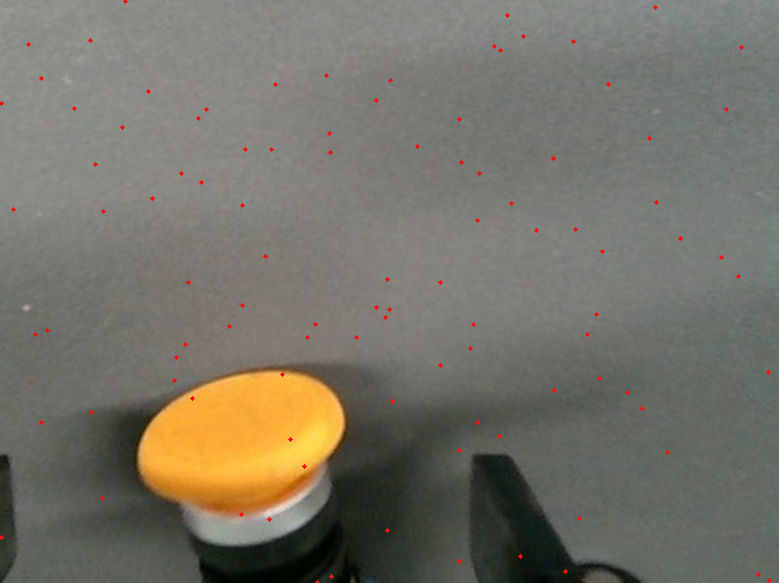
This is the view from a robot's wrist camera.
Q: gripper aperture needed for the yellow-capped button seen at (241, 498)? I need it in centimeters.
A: 4.0 centimetres
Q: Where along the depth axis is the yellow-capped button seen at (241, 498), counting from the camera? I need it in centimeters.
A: 13.9 centimetres
